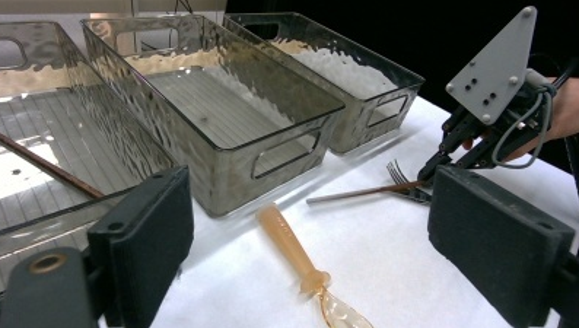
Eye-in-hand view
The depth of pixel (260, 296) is 224 mm.
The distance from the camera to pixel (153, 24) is 386 mm.
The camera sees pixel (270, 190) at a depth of 307 mm.
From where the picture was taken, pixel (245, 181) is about 262 mm away.
